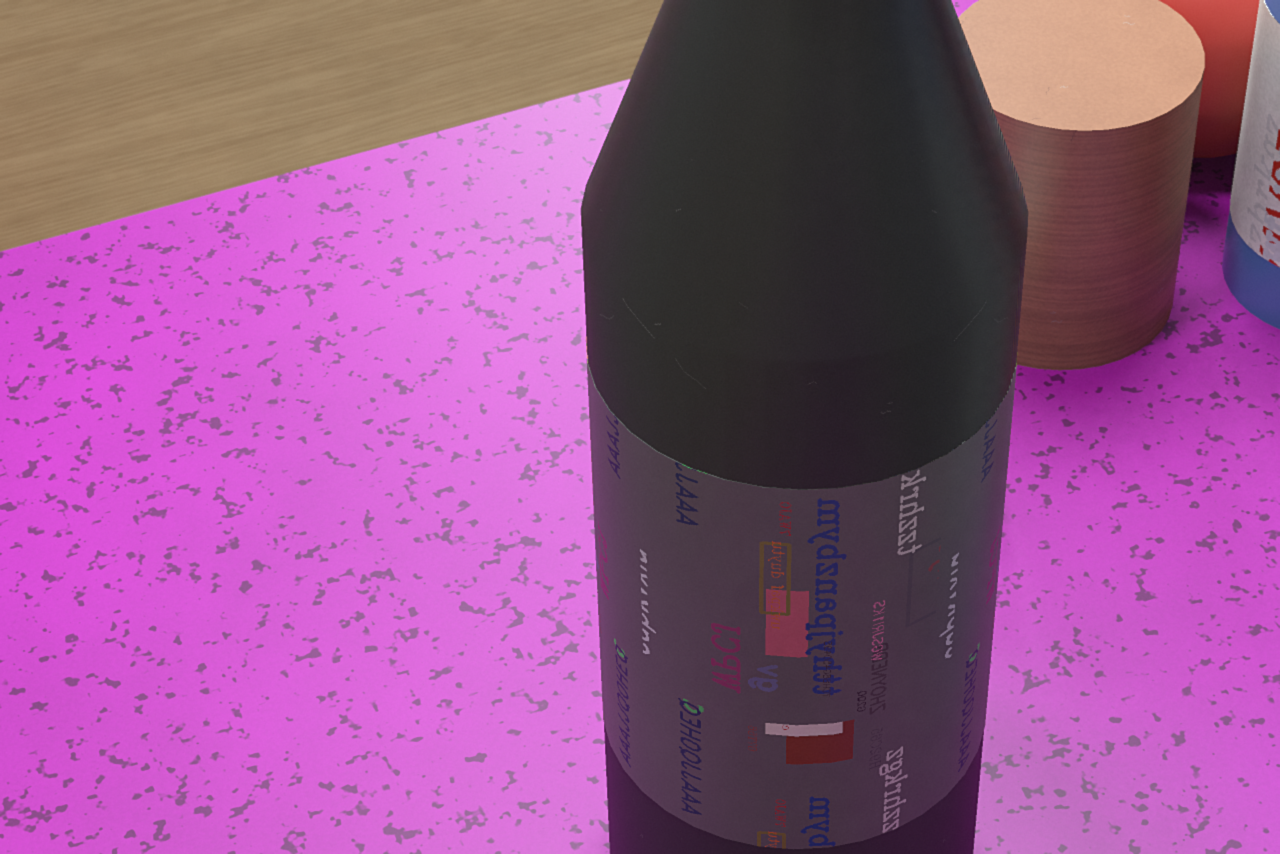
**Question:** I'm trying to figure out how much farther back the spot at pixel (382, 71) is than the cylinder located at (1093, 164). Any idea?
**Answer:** 156.5 centimetres

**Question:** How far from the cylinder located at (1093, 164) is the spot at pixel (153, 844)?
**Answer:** 20.8 centimetres

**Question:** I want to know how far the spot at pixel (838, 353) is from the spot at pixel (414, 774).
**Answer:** 16.1 centimetres

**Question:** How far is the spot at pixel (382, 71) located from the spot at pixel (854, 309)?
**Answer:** 176.4 centimetres

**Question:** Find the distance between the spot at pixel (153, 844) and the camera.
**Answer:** 49.7 centimetres

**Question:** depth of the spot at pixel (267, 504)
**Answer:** 55.6 centimetres

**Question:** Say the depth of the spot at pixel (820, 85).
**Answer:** 36.1 centimetres

